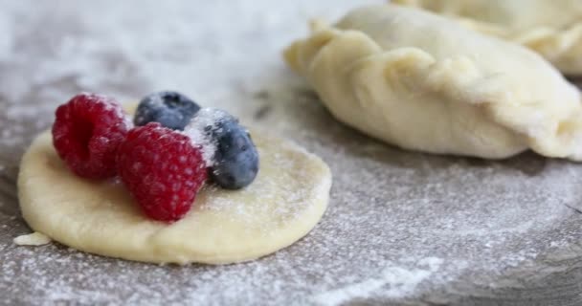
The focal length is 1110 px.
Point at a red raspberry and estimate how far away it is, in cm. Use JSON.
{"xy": [161, 170], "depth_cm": 24.6}
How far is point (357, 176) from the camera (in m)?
0.292
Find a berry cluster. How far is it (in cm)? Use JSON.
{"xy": [154, 149], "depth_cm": 24.7}
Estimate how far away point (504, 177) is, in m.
0.290
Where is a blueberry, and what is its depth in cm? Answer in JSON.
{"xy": [225, 147], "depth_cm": 25.7}
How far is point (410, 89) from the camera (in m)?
0.294
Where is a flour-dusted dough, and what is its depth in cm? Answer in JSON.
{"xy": [190, 235], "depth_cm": 24.7}
